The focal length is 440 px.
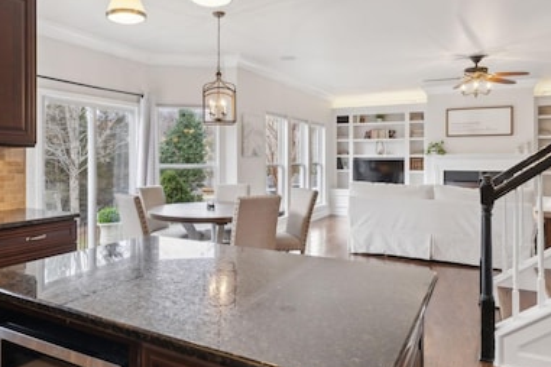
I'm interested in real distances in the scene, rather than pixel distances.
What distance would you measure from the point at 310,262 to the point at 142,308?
0.75 metres

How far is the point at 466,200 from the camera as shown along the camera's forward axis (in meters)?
5.22

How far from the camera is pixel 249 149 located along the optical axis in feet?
20.7

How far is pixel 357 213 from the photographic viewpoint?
574 cm

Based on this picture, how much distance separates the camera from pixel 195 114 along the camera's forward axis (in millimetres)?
5981

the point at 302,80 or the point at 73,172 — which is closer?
the point at 73,172

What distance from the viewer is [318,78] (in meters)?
7.81

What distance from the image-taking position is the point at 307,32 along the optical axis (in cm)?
491

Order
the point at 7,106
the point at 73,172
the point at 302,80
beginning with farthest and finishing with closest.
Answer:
the point at 302,80, the point at 73,172, the point at 7,106

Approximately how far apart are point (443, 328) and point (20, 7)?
3759 mm

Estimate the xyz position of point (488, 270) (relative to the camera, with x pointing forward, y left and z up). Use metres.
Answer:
(2.89, -1.29, -0.53)

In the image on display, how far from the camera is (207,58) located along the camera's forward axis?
19.1ft

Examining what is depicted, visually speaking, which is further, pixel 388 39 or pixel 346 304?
pixel 388 39

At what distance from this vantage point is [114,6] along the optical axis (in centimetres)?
176

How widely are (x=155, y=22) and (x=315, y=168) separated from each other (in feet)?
18.4

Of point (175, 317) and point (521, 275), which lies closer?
point (175, 317)

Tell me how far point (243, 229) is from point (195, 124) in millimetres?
2732

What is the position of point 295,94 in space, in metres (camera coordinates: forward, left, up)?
(7.99, -0.35, 1.63)

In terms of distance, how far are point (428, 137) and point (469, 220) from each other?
3830 mm

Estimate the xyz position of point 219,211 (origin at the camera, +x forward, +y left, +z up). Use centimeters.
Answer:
(409, 54, -26)

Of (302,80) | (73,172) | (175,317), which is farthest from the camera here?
(302,80)

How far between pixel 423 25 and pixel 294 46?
1.52 m

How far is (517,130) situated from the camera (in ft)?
26.9
